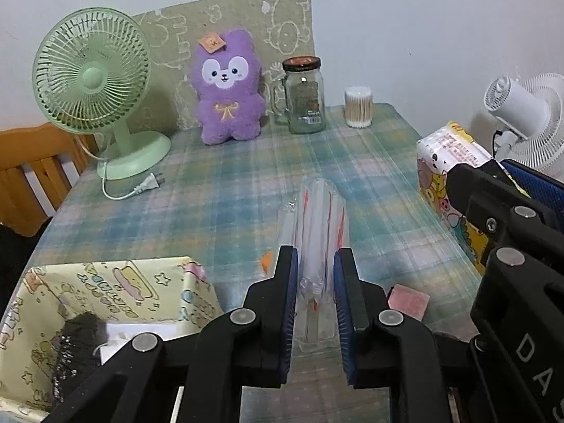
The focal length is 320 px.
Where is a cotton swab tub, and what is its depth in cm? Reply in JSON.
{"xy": [357, 106], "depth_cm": 60.2}
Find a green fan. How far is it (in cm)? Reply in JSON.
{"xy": [94, 80], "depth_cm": 39.4}
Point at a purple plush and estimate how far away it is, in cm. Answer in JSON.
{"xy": [227, 94], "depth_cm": 56.6}
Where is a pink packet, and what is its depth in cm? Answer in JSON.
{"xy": [406, 300], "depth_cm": 28.6}
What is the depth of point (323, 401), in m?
0.217
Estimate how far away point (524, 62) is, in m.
0.734
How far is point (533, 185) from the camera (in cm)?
10.8
